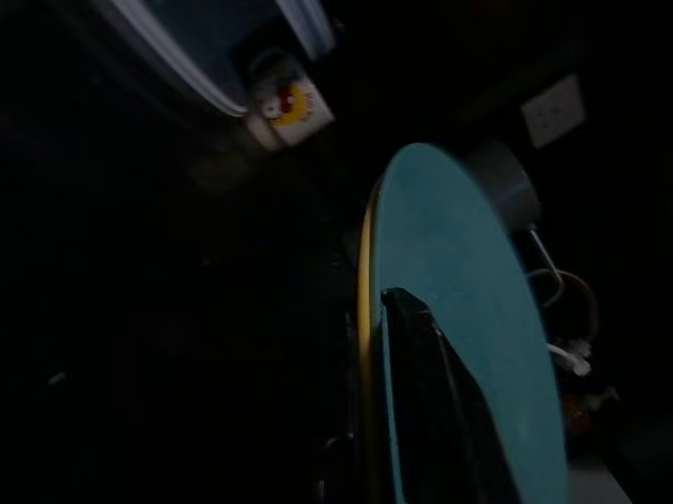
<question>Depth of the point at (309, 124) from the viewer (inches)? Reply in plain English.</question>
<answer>The distance between the lens and the point at (309, 124) is 17.9 in.</answer>
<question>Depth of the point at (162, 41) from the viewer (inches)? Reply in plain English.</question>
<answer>The distance between the lens and the point at (162, 41) is 11.7 in.</answer>
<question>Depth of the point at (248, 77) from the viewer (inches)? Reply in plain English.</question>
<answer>The distance between the lens and the point at (248, 77) is 18.1 in.</answer>
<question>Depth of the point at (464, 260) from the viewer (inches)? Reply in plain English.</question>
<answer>The distance between the lens and the point at (464, 260) is 8.4 in.</answer>
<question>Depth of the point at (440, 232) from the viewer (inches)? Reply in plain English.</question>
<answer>The distance between the lens and the point at (440, 232) is 7.8 in.</answer>
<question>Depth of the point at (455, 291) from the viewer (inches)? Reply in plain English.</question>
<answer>The distance between the lens and the point at (455, 291) is 8.1 in.</answer>
